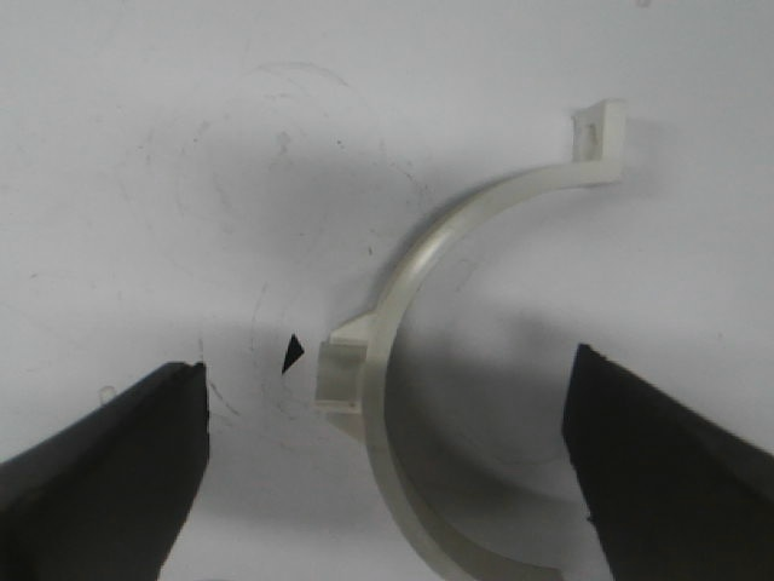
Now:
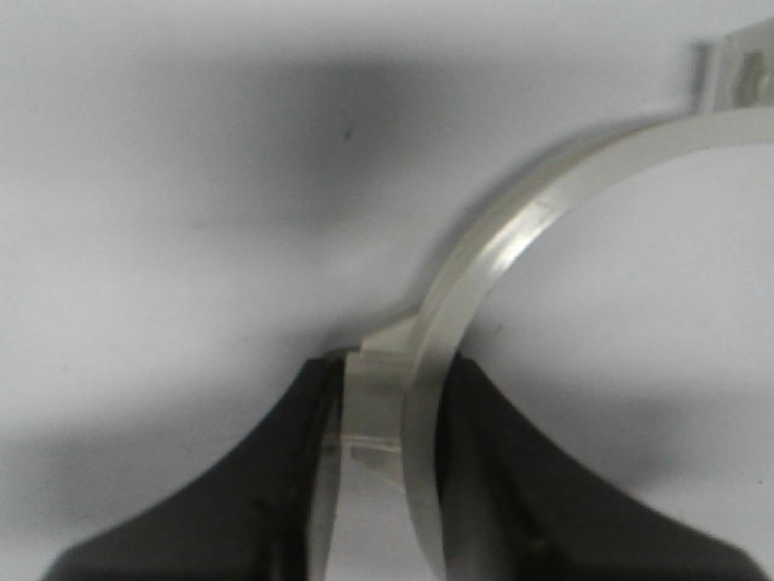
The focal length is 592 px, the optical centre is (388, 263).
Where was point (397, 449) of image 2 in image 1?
moved
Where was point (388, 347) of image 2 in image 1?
moved
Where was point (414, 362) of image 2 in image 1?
moved
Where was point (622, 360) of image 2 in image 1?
out of view
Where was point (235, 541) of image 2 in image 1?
on the gripper
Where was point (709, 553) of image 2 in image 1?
on the gripper
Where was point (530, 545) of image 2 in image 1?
on the gripper
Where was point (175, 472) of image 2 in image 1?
out of view
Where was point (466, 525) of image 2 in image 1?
on the gripper
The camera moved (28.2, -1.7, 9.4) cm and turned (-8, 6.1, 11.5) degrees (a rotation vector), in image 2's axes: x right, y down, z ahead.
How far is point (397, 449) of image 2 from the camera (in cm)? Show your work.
Same point in image 1: it moved, so can't triangulate
Depth ≈ 12.2 cm
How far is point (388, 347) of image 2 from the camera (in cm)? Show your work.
Same point in image 1: it moved, so can't triangulate
Depth ≈ 12.3 cm
